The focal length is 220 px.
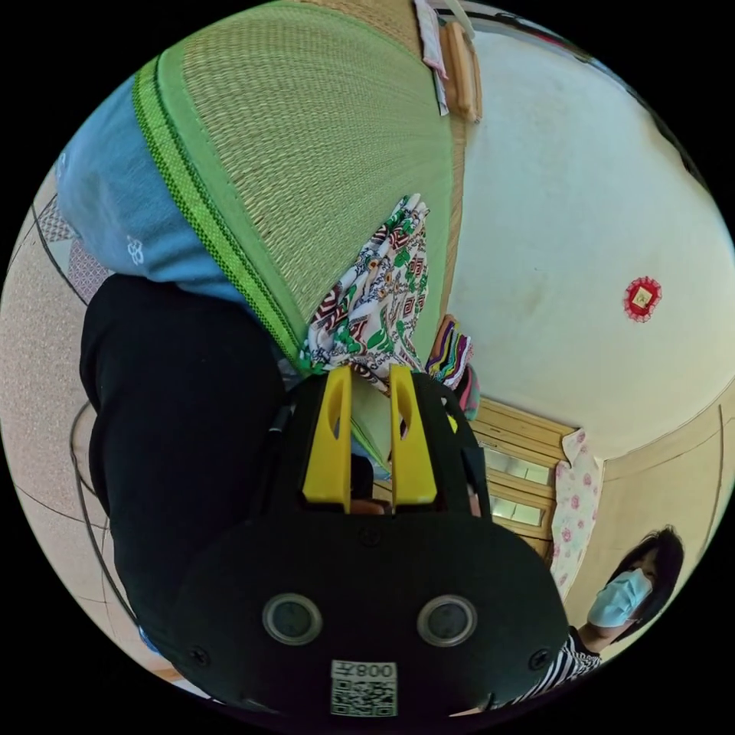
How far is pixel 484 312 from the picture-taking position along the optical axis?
2.414 meters

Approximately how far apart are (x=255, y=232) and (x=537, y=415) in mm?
4618

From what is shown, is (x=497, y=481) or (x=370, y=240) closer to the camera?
(x=370, y=240)

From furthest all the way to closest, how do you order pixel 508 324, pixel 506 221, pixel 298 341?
1. pixel 508 324
2. pixel 506 221
3. pixel 298 341

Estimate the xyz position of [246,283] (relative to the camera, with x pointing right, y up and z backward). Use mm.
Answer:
(-175, 127, -249)

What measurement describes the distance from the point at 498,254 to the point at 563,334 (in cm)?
128.7

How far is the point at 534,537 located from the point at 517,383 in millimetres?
2670

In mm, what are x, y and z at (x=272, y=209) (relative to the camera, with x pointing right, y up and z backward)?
(-147, 245, -238)

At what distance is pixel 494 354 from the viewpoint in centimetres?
286.5

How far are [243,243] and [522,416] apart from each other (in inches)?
173.36

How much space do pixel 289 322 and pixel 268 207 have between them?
0.195m

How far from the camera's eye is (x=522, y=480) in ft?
9.485

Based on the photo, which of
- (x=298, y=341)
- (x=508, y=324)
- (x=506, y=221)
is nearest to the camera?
(x=298, y=341)

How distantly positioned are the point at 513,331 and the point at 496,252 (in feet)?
3.526

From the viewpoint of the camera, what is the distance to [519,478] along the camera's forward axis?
2918mm

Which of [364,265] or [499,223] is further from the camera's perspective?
[499,223]

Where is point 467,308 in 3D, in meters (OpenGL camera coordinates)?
(1.205, 0.858, -2.509)

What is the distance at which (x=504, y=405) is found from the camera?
3537mm

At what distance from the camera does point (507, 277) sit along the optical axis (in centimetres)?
188.0

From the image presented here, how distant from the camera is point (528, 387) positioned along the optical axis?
116.50 inches

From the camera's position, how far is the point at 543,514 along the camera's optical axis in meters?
2.461

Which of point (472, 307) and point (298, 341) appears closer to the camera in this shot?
point (298, 341)

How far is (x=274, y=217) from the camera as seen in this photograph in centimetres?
24.7
